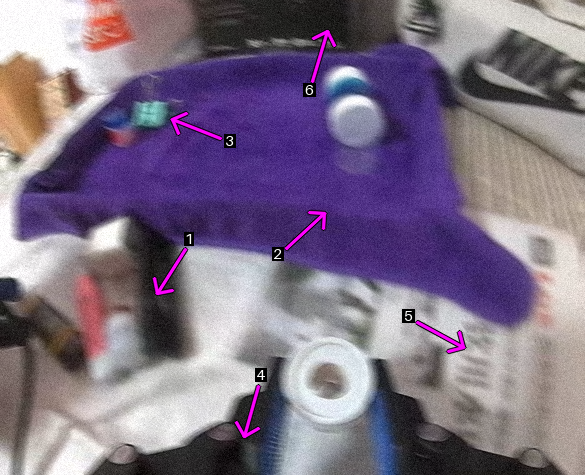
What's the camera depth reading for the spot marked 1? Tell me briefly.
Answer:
Depth: 163 mm.
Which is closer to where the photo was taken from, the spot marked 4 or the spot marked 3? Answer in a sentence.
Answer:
That would be the spot marked 4.
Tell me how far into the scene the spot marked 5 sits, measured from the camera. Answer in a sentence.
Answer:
The camera is 136 mm from the spot marked 5.
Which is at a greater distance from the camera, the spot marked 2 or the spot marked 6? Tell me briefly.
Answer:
The spot marked 6, I'd say.
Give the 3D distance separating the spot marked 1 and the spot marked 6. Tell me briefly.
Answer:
Around 357 mm.
